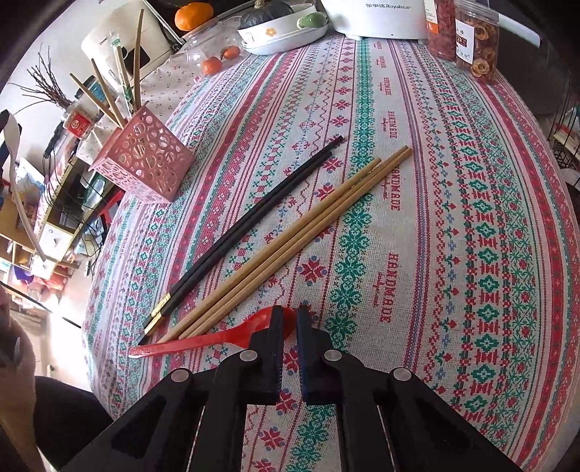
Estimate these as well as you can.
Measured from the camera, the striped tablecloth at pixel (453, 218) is 0.12m away.
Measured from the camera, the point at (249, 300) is 0.15m away.
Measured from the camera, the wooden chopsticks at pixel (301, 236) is 0.15m away.
